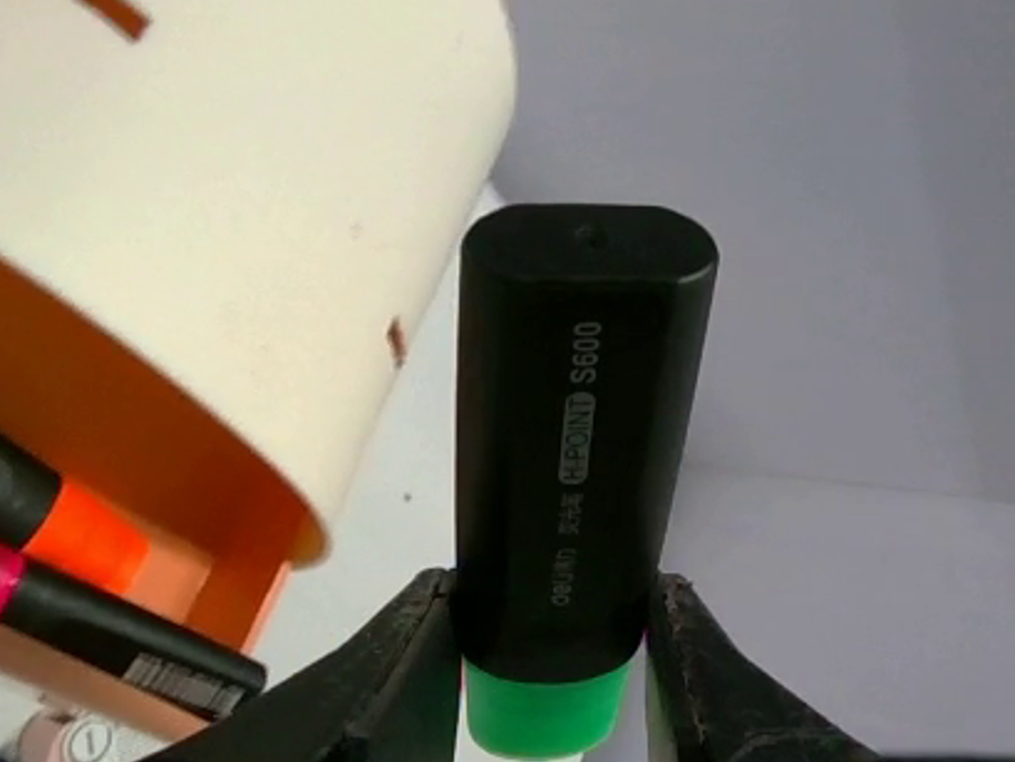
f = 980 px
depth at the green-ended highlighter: 99mm.
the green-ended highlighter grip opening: 26mm.
